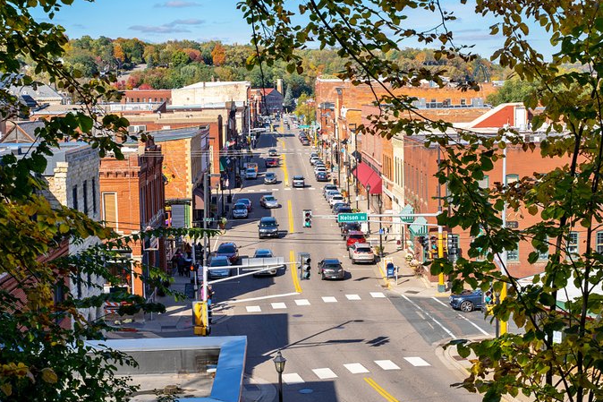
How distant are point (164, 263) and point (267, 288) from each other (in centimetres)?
823

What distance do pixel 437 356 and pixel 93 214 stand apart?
16793mm

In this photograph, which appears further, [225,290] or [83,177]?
[225,290]

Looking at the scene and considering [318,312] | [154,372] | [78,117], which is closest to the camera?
[78,117]

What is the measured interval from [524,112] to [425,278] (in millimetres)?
14414

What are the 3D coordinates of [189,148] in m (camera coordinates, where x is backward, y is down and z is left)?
(-70.55, -4.19, 8.91)

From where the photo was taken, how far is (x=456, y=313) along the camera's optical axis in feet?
151

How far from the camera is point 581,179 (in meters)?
8.15

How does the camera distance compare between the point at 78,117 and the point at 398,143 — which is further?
the point at 398,143

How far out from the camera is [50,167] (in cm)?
3453

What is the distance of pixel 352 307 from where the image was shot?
47.5 m

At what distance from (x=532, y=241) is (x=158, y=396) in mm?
12154

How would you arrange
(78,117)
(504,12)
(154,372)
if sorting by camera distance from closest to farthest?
(78,117), (504,12), (154,372)

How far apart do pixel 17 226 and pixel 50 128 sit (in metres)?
1.21

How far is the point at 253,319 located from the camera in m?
44.8

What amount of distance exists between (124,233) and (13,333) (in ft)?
127

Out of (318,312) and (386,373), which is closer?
(386,373)

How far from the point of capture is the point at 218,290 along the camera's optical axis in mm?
53610

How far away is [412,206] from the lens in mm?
63970

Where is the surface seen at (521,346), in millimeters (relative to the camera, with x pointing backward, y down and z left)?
(-8043, 1318, -1985)

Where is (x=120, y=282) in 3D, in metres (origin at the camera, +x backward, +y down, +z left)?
(-11.77, 1.08, 2.40)

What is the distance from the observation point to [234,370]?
21747mm

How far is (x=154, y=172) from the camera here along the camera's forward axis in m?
56.5
